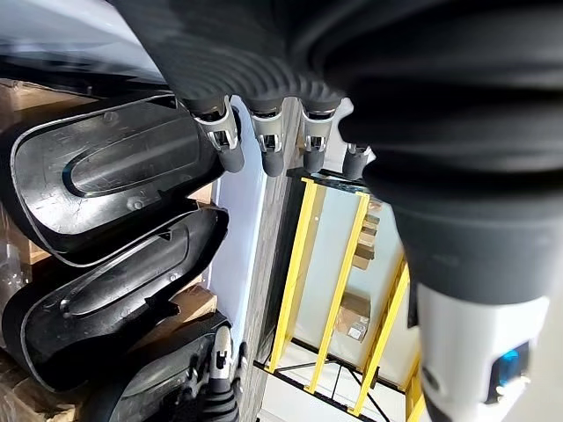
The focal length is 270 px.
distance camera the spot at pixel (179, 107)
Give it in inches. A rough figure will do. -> 15 inches
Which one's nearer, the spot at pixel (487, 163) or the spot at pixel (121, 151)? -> the spot at pixel (487, 163)
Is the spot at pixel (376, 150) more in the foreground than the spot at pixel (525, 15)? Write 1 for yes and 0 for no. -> 0
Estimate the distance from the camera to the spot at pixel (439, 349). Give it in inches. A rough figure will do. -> 3 inches
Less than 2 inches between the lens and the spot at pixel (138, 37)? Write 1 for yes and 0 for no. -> 0
